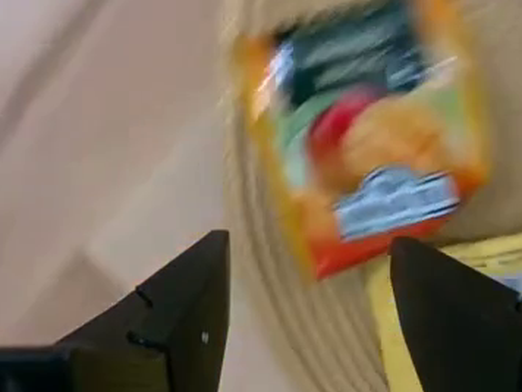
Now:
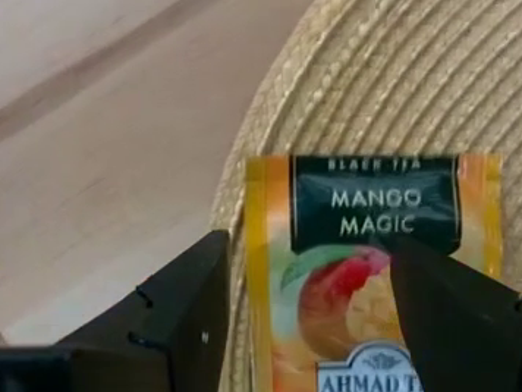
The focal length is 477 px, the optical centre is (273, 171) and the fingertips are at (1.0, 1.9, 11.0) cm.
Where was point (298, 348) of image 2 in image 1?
[313, 194]
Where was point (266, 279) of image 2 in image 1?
[270, 147]
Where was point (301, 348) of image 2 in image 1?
[315, 193]
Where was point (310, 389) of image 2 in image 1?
[332, 225]
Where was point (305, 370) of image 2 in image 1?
[324, 211]
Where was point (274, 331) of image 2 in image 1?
[289, 186]
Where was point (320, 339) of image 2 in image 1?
[331, 180]
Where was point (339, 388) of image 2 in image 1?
[357, 218]
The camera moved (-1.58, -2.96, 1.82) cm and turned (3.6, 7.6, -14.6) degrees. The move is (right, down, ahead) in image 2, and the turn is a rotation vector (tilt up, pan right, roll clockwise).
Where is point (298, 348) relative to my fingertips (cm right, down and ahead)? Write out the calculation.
In image 1: (313, 194)
Lens distortion: small
Without the rotation = (313, 194) rotated by (-3.6, -7.6, 14.6) degrees = (239, 225)
Disparity in y = 225 - 348 = -123 px
Pixels from centre = 225 - 171 = 54 px
Depth = (focal length * move down - pixels from centre * move ahead) / disparity = (477 * (-2.96) - 54 * 1.82) / (-123) = (-1411.92 - 98.28) / (-123) = -1510.2 / (-123) = 12.3 cm
Right of the camera = (x - centre x) * depth / focal length = (298 - 273) * 12.3 / 477 = 0.6 cm
Down from the camera = (y - centre y) * depth / focal length = (348 - 171) * 12.3 / 477 = 4.6 cm
Offset = (right, down, depth) - fingertips = (0.6, 4.6, 12.3) - (1.0, 1.9, 11.0) = (-0.4, 2.7, 1.3) cm
Would the fingertips close on that exact spot? no
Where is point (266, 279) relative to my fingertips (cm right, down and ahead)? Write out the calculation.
In image 1: (270, 147)
Lens distortion: small
Without the rotation = (270, 147) rotated by (-3.6, -7.6, 14.6) degrees = (209, 169)
Disparity in y = 169 - 279 = -110 px
Pixels from centre = 169 - 171 = -2 px
Depth = (focal length * move down - pixels from centre * move ahead) / disparity = (477 * (-2.96) - (-2) * 1.82) / (-110) = (-1411.92 - (-3.64)) / (-110) = -1408.28 / (-110) = 12.8 cm
Right of the camera = (x - centre x) * depth / focal length = (266 - 273) * 12.8 / 477 = -0.2 cm
Down from the camera = (y - centre y) * depth / focal length = (279 - 171) * 12.8 / 477 = 2.9 cm
Offset = (right, down, depth) - fingertips = (-0.2, 2.9, 12.8) - (1.0, 1.9, 11.0) = (-1.2, 1.0, 1.8) cm
Would the fingertips close on that exact spot? maybe
